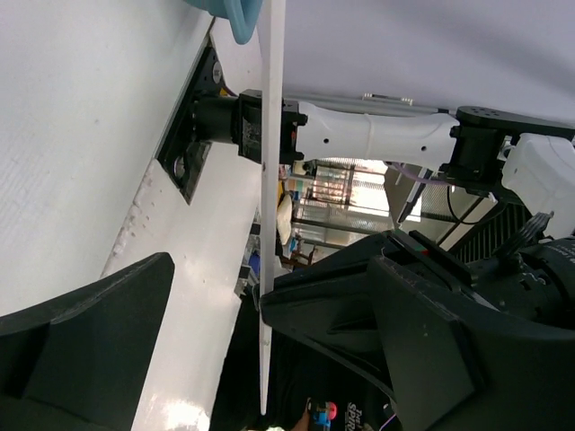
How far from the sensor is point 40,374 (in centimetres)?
7.0

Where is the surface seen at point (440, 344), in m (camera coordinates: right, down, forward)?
(0.038, 0.030, 0.084)

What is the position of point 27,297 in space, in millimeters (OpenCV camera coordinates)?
(-190, 57, 256)

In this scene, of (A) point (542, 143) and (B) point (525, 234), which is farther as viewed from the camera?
(A) point (542, 143)

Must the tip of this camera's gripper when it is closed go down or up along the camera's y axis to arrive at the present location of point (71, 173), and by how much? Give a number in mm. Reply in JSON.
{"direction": "up", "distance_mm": 55}

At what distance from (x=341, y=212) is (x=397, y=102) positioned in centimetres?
377.4

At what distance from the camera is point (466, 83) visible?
68.9 cm

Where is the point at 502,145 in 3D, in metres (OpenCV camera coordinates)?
(0.258, -0.089, 0.411)

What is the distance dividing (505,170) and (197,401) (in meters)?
0.678

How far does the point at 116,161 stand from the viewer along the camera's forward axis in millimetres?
331

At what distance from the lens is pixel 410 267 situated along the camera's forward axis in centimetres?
16.4

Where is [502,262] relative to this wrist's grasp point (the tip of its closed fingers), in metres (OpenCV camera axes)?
(0.124, 0.006, 0.039)

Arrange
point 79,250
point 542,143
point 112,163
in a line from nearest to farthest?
point 79,250
point 112,163
point 542,143

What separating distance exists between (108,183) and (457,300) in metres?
0.318

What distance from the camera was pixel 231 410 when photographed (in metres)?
0.979

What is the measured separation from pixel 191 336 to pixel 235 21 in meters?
0.493

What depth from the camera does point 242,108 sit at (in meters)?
0.440

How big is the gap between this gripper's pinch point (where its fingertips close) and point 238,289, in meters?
0.741

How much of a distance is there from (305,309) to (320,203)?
4.358m

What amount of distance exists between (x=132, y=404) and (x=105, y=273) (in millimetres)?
265

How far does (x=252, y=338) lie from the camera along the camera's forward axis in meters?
0.998

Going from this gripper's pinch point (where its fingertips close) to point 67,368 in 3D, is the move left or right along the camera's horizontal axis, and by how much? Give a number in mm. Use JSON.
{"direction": "left", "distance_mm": 43}

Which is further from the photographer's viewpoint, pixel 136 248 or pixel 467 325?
pixel 136 248

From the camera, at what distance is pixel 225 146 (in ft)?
2.012

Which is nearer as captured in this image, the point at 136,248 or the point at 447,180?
the point at 136,248

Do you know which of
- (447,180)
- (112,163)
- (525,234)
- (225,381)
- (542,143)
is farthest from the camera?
(225,381)

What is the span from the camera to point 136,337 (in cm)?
11.4
